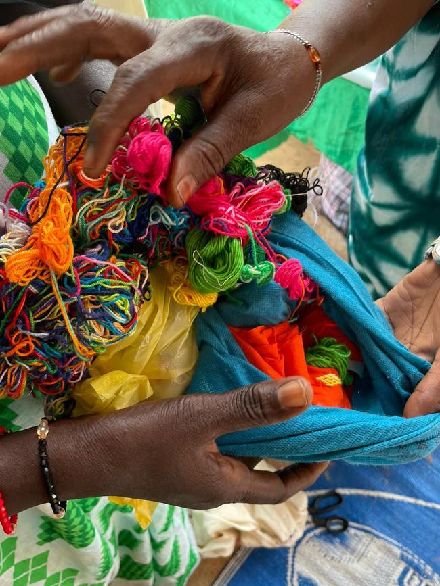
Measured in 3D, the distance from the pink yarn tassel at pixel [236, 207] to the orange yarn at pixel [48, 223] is 115 mm.
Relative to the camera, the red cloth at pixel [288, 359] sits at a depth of 512 mm.
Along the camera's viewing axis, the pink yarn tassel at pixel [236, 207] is 462 mm out.
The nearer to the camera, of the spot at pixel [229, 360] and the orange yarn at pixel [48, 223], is the orange yarn at pixel [48, 223].
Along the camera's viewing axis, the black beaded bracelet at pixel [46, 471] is 449 mm out.
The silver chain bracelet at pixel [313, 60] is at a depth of 507 mm.
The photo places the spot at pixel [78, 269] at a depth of 432 mm.
